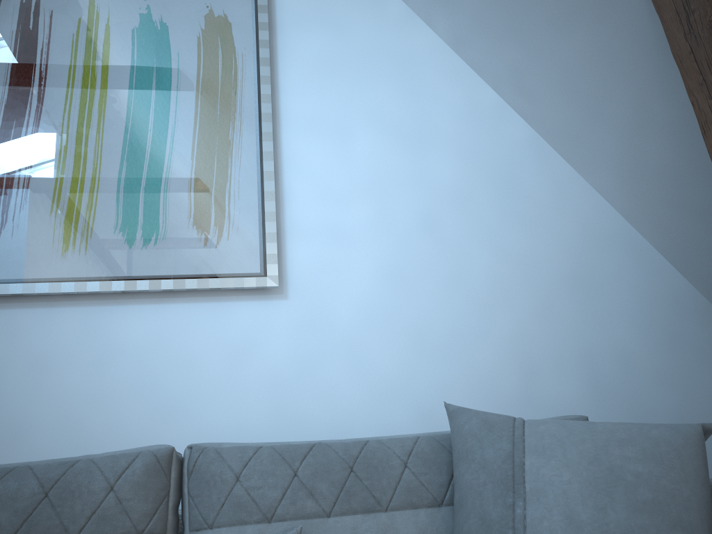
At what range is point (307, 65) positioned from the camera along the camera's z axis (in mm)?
2244

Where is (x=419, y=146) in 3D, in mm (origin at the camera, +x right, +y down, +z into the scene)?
(231, -437, 2235)

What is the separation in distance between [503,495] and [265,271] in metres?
1.11

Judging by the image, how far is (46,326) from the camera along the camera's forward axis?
186cm

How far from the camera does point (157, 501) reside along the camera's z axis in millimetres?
1218

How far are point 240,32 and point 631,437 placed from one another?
181 centimetres

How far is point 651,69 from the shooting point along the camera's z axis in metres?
1.80

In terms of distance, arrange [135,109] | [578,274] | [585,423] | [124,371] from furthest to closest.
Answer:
[578,274] > [135,109] > [124,371] > [585,423]

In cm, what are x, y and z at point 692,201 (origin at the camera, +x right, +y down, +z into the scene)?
(110, -21, 201)

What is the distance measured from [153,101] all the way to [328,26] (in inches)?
28.0

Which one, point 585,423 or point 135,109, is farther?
point 135,109

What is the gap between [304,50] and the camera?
2.26m

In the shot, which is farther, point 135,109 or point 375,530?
point 135,109

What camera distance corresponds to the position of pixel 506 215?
2222mm

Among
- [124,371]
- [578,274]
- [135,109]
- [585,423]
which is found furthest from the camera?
[578,274]

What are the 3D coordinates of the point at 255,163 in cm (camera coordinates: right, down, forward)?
(-34, -35, 207)

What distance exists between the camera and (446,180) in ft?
7.28

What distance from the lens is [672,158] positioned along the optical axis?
1.95m

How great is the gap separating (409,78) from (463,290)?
82 centimetres

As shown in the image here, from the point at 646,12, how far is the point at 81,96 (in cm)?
174

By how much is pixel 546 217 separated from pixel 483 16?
29.2 inches

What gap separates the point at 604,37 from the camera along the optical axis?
1838mm
